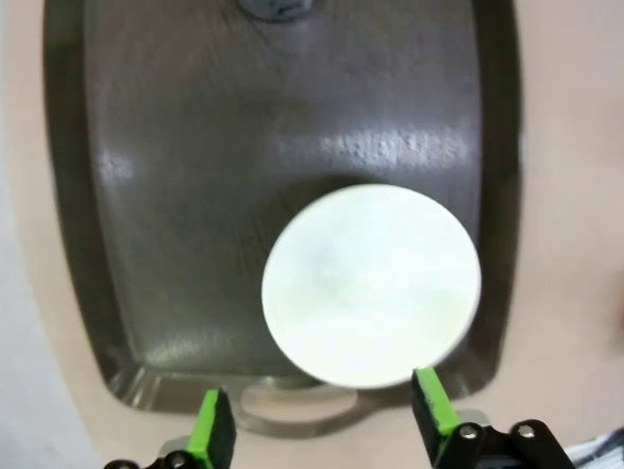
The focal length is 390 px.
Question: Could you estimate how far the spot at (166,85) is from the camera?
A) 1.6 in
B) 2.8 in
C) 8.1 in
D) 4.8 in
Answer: C

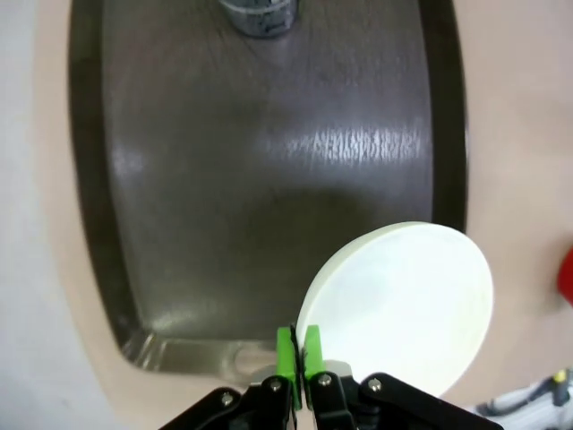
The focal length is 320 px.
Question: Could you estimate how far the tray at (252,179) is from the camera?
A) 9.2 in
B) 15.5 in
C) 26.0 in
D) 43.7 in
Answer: A

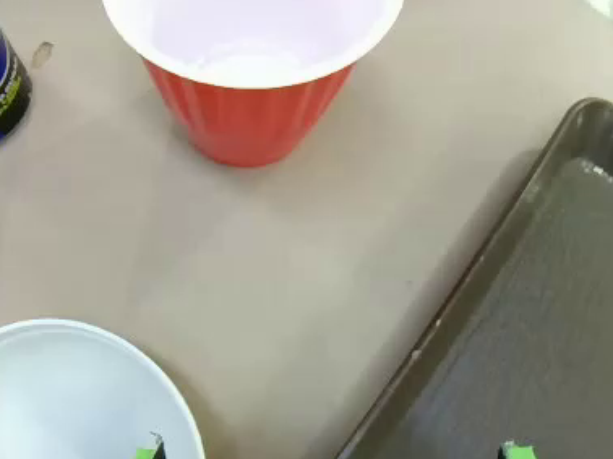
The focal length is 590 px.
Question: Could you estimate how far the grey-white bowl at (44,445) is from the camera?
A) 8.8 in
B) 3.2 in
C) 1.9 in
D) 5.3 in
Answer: A

